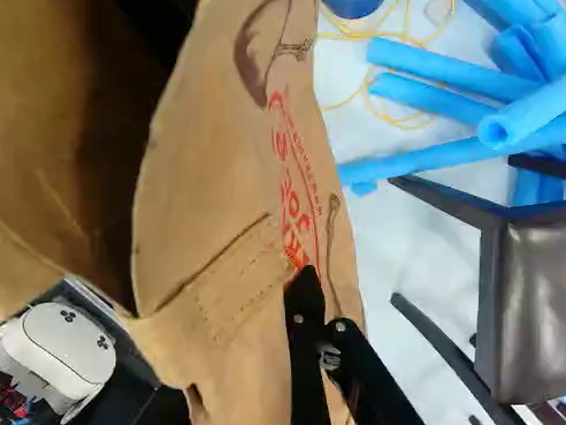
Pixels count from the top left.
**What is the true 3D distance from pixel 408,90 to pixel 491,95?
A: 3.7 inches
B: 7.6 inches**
B: 7.6 inches

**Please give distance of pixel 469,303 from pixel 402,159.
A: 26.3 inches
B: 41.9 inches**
A: 26.3 inches

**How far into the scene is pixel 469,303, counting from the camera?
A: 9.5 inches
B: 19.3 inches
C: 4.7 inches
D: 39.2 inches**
D: 39.2 inches

